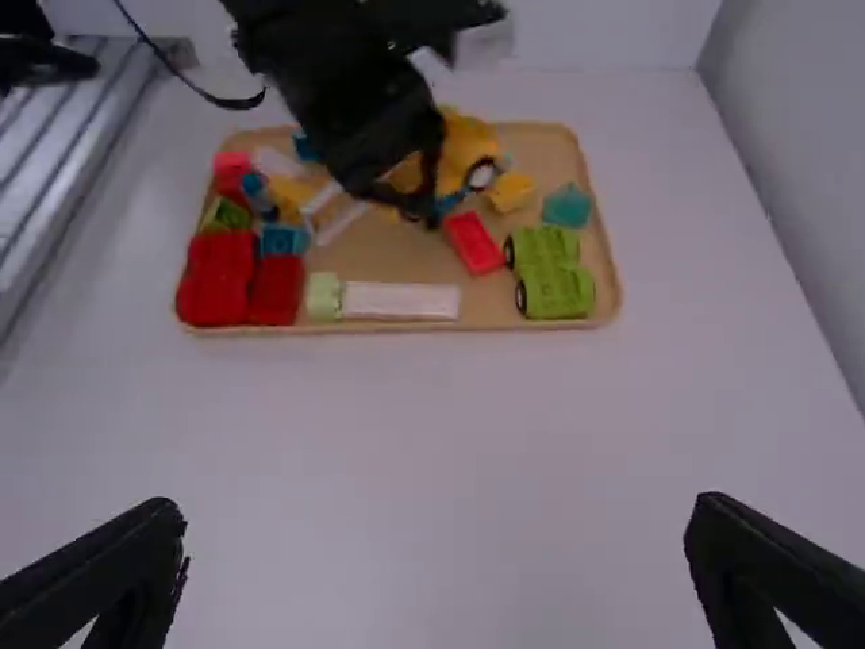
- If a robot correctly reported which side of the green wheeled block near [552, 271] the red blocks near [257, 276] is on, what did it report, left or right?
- Left.
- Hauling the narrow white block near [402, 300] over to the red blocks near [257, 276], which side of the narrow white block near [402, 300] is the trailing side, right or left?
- Right.
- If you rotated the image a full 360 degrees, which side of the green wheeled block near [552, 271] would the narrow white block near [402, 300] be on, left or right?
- Left.
